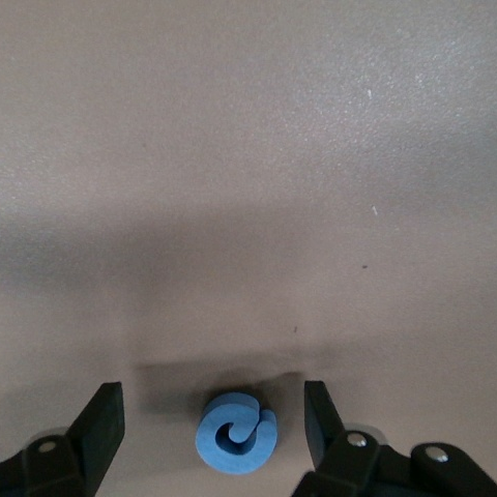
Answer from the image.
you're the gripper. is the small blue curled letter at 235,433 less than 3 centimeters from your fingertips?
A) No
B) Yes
B) Yes
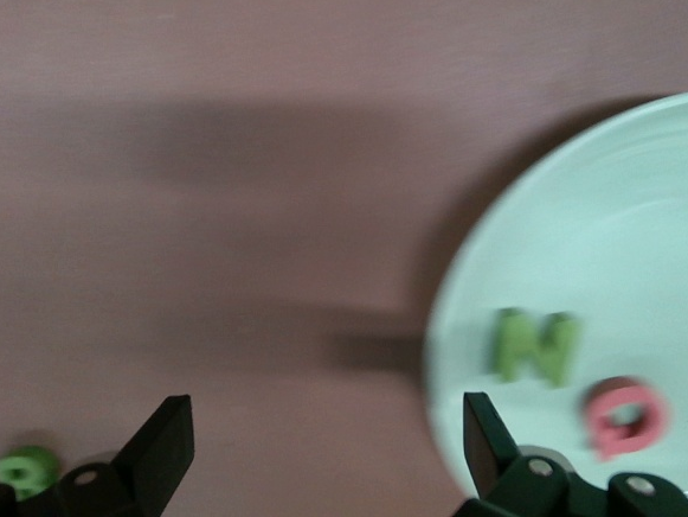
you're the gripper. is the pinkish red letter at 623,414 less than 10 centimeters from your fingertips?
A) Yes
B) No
B) No
